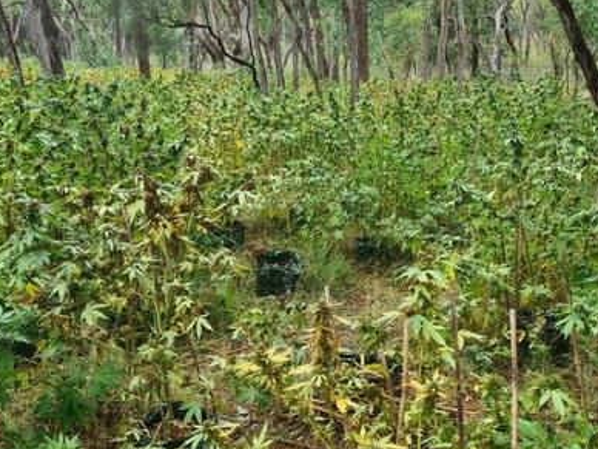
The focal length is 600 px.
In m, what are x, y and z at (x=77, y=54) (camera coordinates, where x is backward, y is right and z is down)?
(-43.99, -15.48, -11.79)

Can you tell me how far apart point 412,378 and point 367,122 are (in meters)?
5.48

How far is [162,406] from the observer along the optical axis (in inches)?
124

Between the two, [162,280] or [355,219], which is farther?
[355,219]

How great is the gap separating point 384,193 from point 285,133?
49.0 inches

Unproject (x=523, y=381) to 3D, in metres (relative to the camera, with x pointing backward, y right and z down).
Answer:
(-3.51, 1.34, 0.94)

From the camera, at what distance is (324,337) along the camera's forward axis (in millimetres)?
1740

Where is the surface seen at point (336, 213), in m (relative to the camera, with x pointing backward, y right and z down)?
(-5.03, 0.32, -0.08)

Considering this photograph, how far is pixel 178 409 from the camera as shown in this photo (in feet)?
10.7

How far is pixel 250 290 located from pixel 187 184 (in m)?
1.75

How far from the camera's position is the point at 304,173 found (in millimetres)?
5797

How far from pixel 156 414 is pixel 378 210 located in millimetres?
2931

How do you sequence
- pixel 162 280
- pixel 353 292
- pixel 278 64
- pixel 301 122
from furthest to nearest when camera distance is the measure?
pixel 278 64 → pixel 301 122 → pixel 353 292 → pixel 162 280

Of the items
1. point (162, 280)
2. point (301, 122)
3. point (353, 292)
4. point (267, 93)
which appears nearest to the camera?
point (162, 280)

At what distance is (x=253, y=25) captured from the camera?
54.0 ft

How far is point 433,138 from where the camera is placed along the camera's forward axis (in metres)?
6.18

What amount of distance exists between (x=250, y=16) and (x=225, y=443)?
17.5 meters

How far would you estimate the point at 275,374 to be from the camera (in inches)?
74.5

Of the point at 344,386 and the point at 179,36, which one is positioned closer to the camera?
the point at 344,386

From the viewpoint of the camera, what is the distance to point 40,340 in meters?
3.21

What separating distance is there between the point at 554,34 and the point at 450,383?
3829cm

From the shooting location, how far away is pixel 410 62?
30.3 meters

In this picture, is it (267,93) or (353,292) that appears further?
(267,93)
